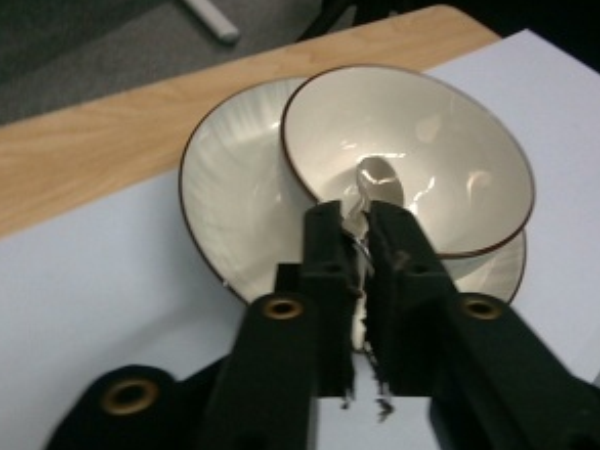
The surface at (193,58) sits 53.9 inches from the camera.
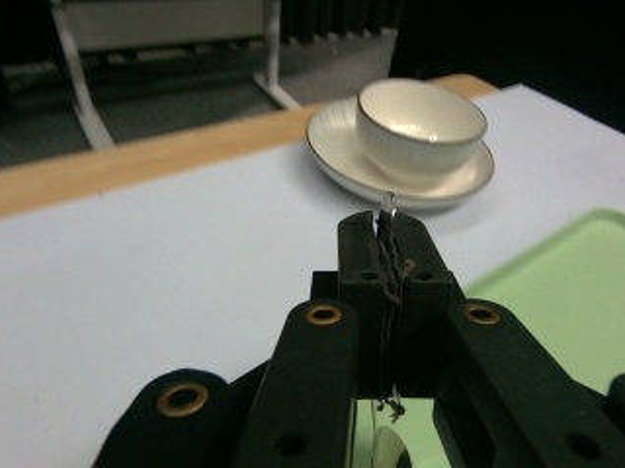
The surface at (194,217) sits 13.5 inches from the camera.
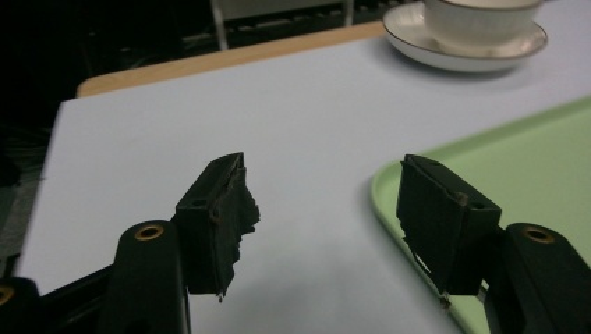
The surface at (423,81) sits 13.1 inches from the camera.
